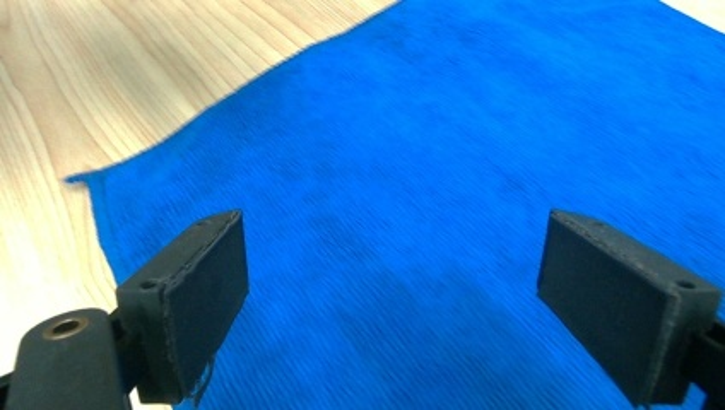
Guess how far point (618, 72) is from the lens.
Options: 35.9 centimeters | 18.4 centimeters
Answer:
18.4 centimeters
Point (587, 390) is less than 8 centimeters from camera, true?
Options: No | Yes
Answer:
No
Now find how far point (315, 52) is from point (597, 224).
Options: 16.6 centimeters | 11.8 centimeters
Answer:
16.6 centimeters
